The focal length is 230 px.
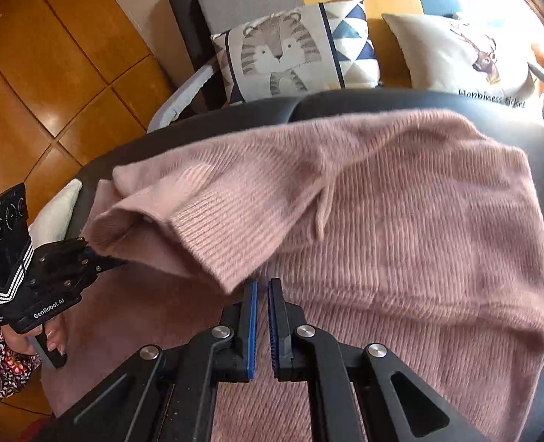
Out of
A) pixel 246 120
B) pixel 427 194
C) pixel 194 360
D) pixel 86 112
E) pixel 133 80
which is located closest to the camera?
pixel 194 360

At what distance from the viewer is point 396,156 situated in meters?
0.135

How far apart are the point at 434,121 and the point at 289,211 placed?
0.123 m

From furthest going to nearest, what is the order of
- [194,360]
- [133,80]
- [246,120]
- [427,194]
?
[133,80], [246,120], [427,194], [194,360]

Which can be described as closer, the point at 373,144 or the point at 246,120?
the point at 373,144

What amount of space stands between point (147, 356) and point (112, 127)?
1.108 meters

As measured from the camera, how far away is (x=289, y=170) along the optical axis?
0.486 ft

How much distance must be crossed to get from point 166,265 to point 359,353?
0.354 feet

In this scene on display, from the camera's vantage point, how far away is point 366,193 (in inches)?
5.51

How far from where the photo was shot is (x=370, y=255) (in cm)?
12.3

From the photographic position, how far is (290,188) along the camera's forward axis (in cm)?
14.5

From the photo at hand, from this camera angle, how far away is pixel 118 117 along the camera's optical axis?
0.824 m

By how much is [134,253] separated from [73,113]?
100.1 centimetres

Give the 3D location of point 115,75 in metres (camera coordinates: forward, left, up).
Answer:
(0.745, 0.717, 0.694)

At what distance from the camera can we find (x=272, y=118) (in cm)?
29.4

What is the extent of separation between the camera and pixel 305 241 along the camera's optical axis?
143 millimetres

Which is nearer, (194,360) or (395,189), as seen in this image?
(194,360)

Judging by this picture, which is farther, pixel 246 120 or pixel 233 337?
pixel 246 120

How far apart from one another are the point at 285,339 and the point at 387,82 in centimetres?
73.8

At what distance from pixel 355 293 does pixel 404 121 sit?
0.380 ft

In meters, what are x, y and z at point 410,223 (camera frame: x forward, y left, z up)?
(0.123, -0.084, -0.001)

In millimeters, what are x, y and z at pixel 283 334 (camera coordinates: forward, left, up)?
(83, -5, -44)

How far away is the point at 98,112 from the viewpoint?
2.377 feet
